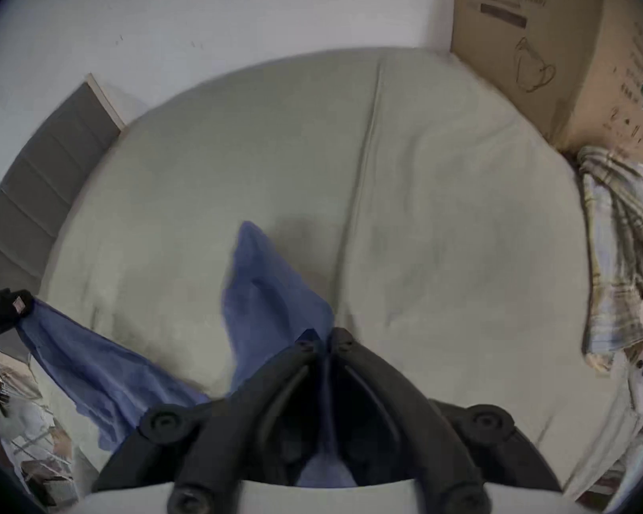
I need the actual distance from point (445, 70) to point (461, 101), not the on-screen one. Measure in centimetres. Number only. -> 19.6
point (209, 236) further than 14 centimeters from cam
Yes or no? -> yes
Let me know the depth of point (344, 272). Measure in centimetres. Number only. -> 21.8
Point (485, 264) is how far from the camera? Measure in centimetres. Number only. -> 19.6
